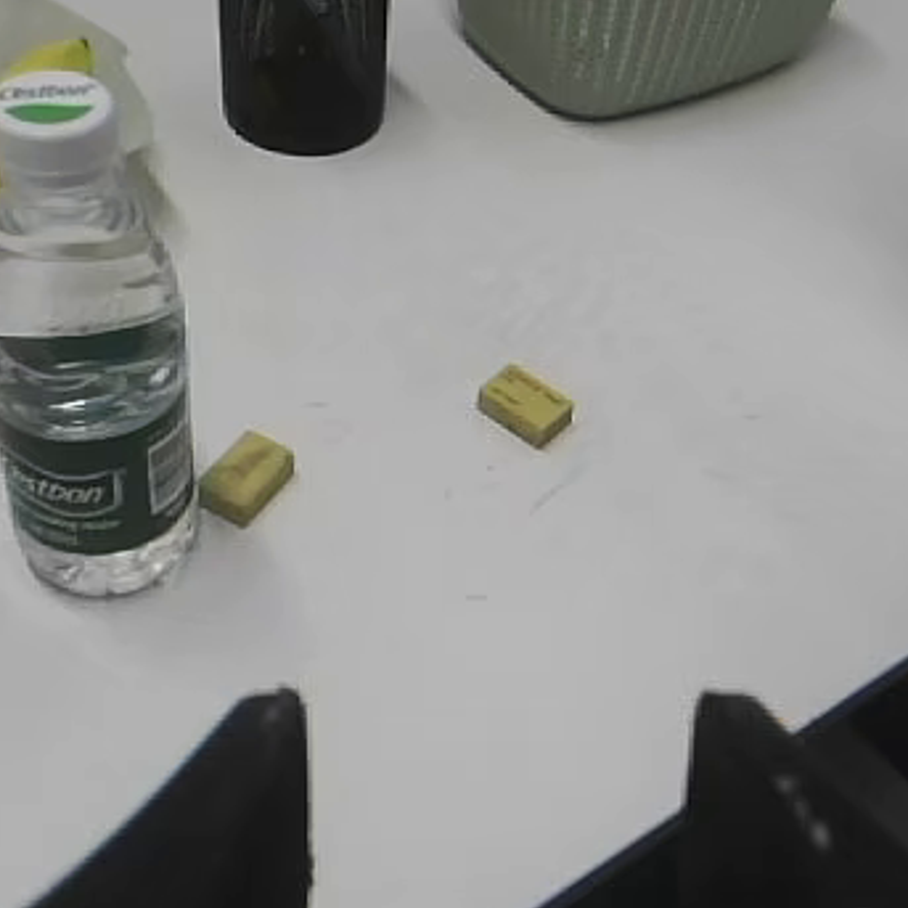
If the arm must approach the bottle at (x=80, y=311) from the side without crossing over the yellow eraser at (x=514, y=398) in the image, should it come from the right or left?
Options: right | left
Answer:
left
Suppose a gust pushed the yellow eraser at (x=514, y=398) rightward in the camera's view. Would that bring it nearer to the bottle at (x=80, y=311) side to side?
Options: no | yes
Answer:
no
